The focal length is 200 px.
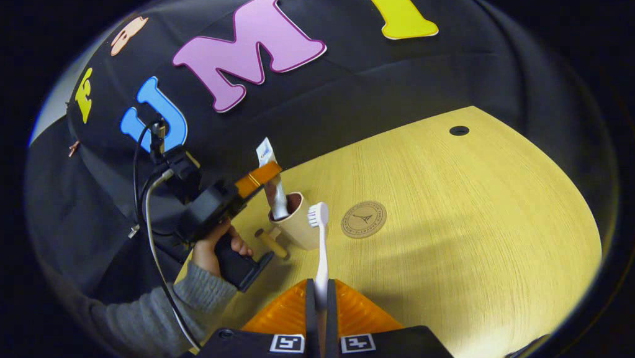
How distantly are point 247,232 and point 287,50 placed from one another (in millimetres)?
554

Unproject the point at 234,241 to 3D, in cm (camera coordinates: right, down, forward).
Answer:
(-10.6, 8.8, 22.6)

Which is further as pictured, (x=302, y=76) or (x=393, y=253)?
(x=302, y=76)

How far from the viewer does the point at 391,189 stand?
0.37 meters

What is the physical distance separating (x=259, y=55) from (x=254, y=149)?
13.85 inches

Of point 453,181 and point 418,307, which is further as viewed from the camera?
point 453,181

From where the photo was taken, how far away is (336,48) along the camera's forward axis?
15.70 inches

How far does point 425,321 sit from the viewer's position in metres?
0.15

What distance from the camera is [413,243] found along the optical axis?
0.823ft

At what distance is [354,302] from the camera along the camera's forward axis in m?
0.10

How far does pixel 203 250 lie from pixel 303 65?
1.652 ft

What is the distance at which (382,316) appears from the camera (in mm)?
77

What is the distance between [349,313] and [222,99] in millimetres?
611

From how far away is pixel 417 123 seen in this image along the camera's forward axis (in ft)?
1.73

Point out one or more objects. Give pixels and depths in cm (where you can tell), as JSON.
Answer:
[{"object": "grey sleeve", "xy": [162, 315]}, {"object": "toothpaste tube", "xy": [277, 198], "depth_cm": 31.3}, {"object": "beige cup", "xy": [297, 224], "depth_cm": 30.3}, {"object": "round brown coaster", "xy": [364, 219], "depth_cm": 34.3}, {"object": "desktop", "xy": [472, 234], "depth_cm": 20.4}, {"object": "white toothbrush", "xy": [321, 240]}]

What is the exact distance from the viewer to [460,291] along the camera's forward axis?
0.502 feet

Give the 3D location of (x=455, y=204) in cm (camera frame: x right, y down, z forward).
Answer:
(22.1, 4.0, 26.0)

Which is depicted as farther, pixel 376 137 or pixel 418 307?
pixel 376 137
